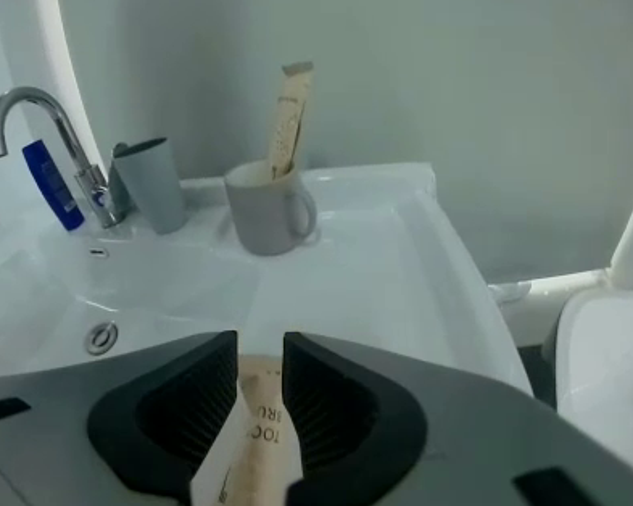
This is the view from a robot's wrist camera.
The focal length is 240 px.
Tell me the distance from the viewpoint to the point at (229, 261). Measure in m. Its depth is about 0.303 m.
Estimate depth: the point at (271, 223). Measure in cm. Around 27.0 cm.
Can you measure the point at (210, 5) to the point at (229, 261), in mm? It's about 430 mm.
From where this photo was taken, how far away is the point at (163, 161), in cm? I'd estimate 26.1 cm.
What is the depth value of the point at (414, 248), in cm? Estimated at 29.0 cm.
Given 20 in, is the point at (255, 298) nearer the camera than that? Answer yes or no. yes
